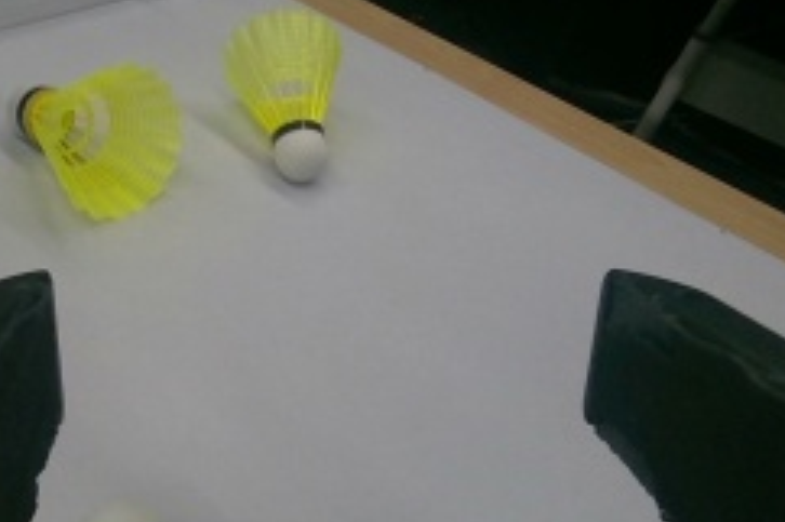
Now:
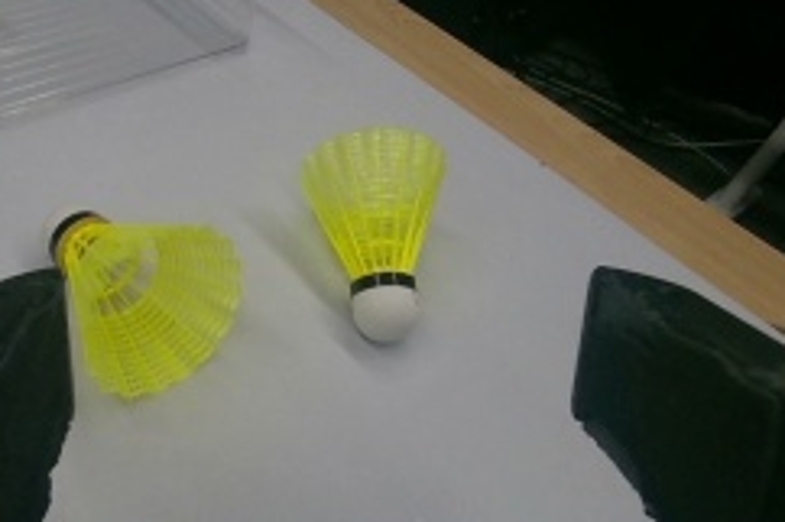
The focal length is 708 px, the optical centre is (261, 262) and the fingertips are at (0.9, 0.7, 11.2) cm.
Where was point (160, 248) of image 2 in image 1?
[111, 106]
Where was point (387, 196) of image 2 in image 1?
[294, 63]
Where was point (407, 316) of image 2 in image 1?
[319, 154]
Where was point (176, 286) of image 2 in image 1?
[127, 140]
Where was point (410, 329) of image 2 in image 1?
[323, 167]
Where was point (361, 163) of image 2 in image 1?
[270, 38]
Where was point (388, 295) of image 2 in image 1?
[302, 138]
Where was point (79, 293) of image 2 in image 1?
[47, 150]
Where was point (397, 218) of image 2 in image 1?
[304, 80]
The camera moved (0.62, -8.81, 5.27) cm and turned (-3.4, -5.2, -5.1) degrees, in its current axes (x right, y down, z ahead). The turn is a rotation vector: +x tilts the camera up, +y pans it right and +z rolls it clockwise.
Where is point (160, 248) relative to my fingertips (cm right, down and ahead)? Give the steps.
Match in image 1: (111, 106)
Lens distortion: small
Without the rotation = (111, 106) rotated by (3.4, 5.2, 5.1) degrees = (191, 54)
Shift in y = 54 - 248 = -194 px
Pixels from centre = 54 - 262 = -208 px
Depth = (focal length · move down - pixels from centre · move ahead) / shift = (708 · (-8.81) - (-208) · 5.27) / (-194) = (-6237.48 - (-1096.16)) / (-194) = -5141.32 / (-194) = 26.5 cm
Right of the camera = (x - centre x) · depth / focal length = (160 - 261) · 26.5 / 708 = -3.8 cm
Down from the camera = (y - centre y) · depth / focal length = (248 - 262) · 26.5 / 708 = -0.5 cm
Offset = (right, down, depth) - fingertips = (-3.8, -0.5, 26.5) - (0.9, 0.7, 11.2) = (-4.7, -1.2, 15.3) cm
Between the fingers? no
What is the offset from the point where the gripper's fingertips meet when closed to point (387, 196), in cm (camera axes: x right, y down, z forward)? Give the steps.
Match in image 1: (294, 63)
Lens distortion: small
Without the rotation = (294, 63) rotated by (3.4, 5.2, 5.1) degrees = (380, 21)
Shift in y = 21 - 196 = -175 px
Pixels from centre = 21 - 262 = -241 px
Depth = (focal length · move down - pixels from centre · move ahead) / shift = (708 · (-8.81) - (-241) · 5.27) / (-175) = (-6237.48 - (-1270.07)) / (-175) = -4967.41 / (-175) = 28.4 cm
Right of the camera = (x - centre x) · depth / focal length = (387 - 261) · 28.4 / 708 = 5.1 cm
Down from the camera = (y - centre y) · depth / focal length = (196 - 262) · 28.4 / 708 = -2.6 cm
Offset = (right, down, depth) - fingertips = (5.1, -2.6, 28.4) - (0.9, 0.7, 11.2) = (4.2, -3.3, 17.2) cm
Between the fingers? no
